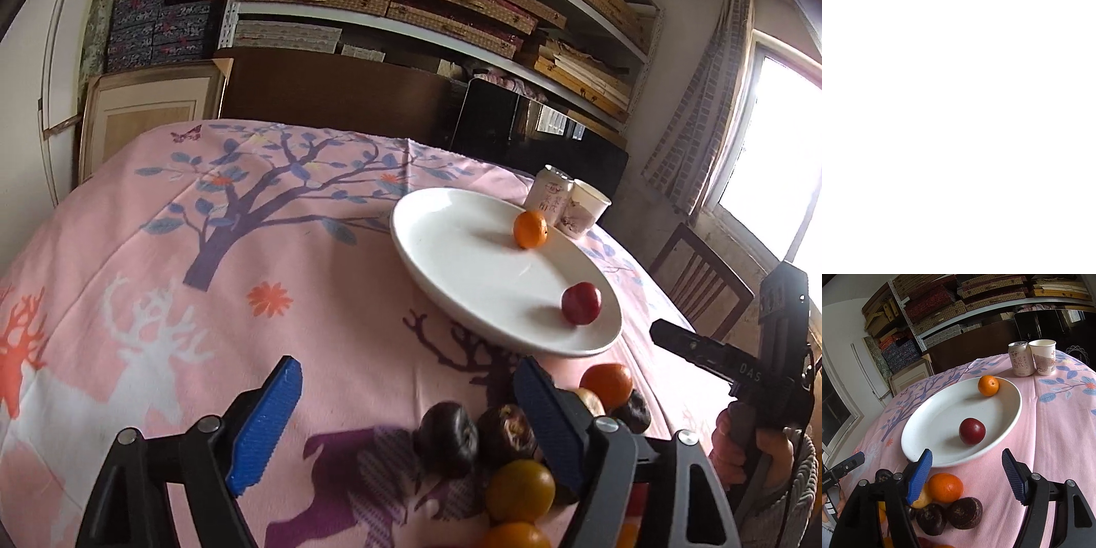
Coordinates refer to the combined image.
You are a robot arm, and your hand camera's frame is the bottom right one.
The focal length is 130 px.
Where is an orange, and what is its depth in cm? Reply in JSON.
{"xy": [988, 385], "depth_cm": 27.3}
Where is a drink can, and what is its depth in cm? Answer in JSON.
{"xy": [1021, 358], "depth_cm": 28.6}
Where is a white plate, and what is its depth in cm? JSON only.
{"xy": [941, 421], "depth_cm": 29.3}
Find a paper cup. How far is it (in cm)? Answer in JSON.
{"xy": [1043, 356], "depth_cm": 24.5}
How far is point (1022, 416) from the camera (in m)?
0.215
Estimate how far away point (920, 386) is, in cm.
58.4
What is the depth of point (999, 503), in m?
0.125
